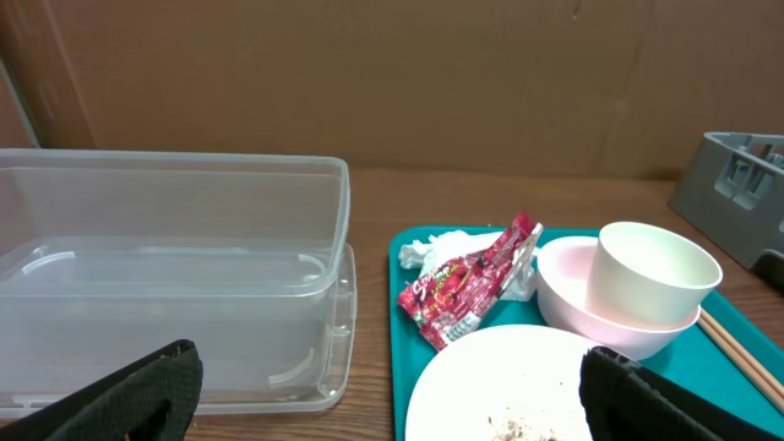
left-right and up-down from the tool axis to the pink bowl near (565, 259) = 15.7 centimetres to the right and 11.7 centimetres down.
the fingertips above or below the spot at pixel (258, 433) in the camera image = Above.
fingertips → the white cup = 23.7 centimetres.
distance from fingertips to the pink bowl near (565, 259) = 30.9 centimetres.
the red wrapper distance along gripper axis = 18.6 centimetres.
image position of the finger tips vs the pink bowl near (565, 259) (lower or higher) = Lower.
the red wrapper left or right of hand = Right.
